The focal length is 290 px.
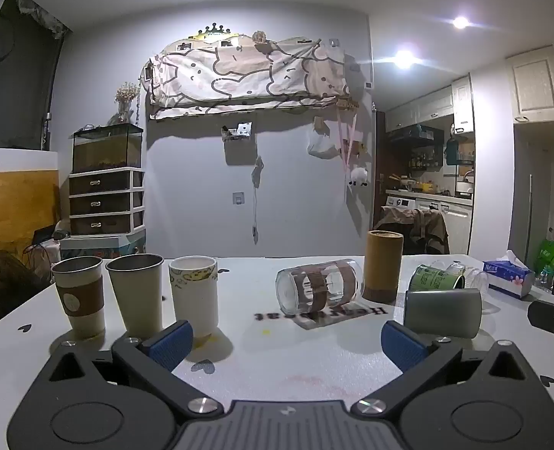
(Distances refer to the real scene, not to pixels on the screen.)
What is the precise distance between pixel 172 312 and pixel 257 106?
3.414 ft

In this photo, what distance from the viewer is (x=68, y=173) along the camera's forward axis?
118.9 centimetres

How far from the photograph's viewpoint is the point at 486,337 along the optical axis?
31.0 centimetres

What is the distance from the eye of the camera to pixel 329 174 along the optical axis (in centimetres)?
131.6

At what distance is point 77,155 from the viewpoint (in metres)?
1.023

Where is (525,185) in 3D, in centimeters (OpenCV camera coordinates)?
(162.5, -31.8, 134.1)

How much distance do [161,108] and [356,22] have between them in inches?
43.09

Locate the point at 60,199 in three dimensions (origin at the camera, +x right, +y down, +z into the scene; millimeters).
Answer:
(-1153, -173, 1202)

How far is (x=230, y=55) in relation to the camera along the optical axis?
3.856 ft

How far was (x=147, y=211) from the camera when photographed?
4.169ft

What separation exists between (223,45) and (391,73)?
1.557m

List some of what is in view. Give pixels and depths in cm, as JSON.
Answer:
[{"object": "sleeved metal cup", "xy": [80, 296], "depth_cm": 30.1}, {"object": "white patterned paper cup", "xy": [194, 294], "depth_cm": 32.7}, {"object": "plain metal cup", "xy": [136, 292], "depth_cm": 31.7}]

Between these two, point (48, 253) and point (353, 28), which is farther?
point (353, 28)

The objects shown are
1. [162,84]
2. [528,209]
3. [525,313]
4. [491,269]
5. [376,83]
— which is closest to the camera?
[525,313]

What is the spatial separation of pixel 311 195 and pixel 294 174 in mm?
125

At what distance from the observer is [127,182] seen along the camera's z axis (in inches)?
41.20

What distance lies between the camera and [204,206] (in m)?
1.295

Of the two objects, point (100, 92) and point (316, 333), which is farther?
point (100, 92)
